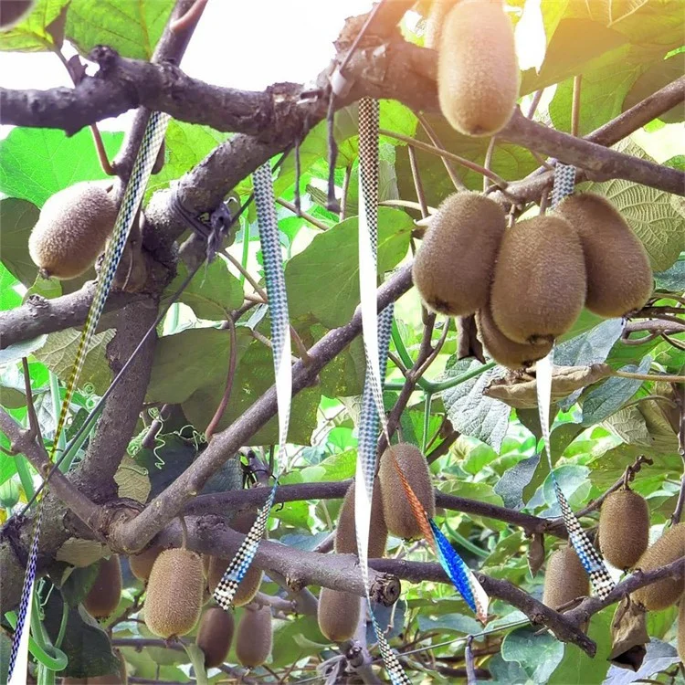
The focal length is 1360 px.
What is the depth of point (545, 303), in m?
0.679
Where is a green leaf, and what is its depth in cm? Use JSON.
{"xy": [341, 268], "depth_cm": 85.2}
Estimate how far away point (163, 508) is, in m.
0.806
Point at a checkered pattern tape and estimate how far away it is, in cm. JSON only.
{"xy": [279, 372], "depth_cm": 69.5}
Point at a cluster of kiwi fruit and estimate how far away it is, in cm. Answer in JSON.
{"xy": [530, 270], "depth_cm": 68.2}
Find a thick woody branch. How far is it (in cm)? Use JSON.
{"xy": [244, 428], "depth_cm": 78.1}
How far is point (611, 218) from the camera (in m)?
0.724
